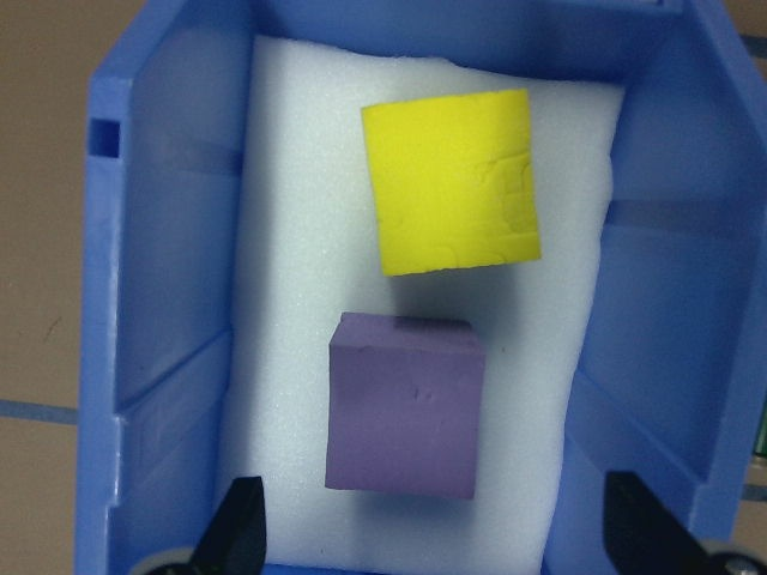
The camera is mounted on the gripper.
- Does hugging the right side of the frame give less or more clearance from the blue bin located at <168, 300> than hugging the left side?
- More
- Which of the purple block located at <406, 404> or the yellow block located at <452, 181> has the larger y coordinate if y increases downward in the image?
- The purple block
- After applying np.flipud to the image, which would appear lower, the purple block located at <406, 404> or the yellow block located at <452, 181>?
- The yellow block
